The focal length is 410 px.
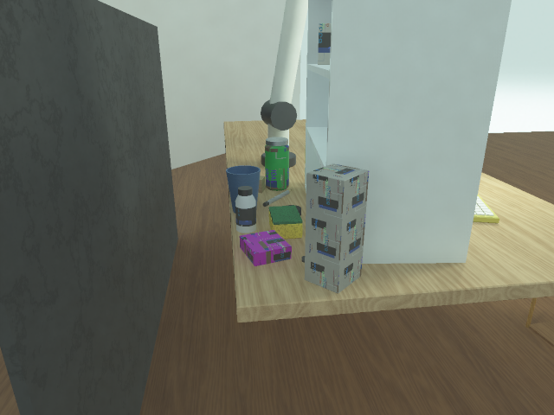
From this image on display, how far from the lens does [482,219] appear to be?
3.000 ft

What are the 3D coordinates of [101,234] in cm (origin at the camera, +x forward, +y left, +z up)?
(100.2, 42.7, -6.6)

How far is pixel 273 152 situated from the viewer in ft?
3.60

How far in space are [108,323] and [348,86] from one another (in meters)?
0.81

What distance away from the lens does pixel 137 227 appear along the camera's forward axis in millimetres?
1399

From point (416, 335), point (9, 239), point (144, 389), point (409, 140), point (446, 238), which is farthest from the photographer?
point (416, 335)

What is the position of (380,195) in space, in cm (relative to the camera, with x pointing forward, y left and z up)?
(69.7, -17.5, 2.0)

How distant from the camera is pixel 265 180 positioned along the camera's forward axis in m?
1.15

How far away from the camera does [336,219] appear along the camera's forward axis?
61.1cm

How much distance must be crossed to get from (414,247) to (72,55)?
790mm

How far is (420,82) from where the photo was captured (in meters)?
0.63

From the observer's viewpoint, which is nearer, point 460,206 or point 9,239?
point 9,239

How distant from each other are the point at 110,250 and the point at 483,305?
5.242 ft

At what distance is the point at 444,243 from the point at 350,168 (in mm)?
236

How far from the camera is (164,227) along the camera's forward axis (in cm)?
201.7

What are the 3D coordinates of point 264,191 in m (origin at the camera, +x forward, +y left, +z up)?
(1.134, 0.035, 0.044)

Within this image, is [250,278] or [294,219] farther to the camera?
[294,219]

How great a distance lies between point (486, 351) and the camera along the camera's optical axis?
1561 millimetres

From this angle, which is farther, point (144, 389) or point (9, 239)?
point (144, 389)

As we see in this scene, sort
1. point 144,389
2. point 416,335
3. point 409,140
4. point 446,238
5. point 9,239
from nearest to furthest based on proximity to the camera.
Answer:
point 9,239 < point 409,140 < point 446,238 < point 144,389 < point 416,335

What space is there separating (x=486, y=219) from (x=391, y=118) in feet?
1.37

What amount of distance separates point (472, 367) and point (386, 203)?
3.623 feet

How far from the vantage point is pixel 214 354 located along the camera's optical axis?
1556mm
